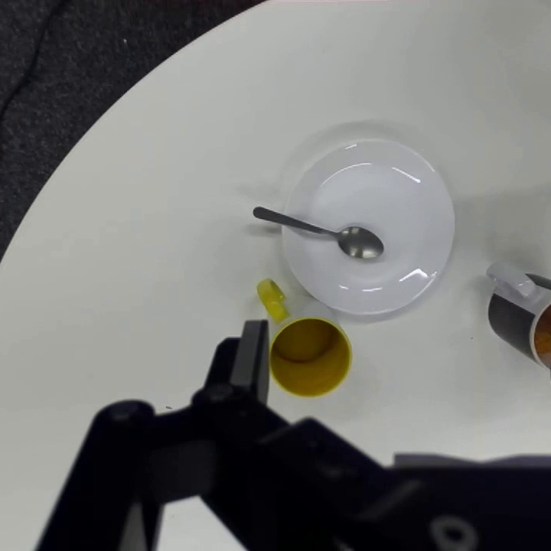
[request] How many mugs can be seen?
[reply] Two
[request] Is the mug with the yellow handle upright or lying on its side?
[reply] Upright
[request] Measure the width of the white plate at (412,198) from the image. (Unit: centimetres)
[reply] 19.1 cm
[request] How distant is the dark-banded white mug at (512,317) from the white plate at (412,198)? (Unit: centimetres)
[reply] 16.6 cm
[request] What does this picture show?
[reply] A gripper reaches over a white table holding a white plate with a metal spoon on it, a mug with a yellow handle and interior, and a dark and white mug at the right edge.
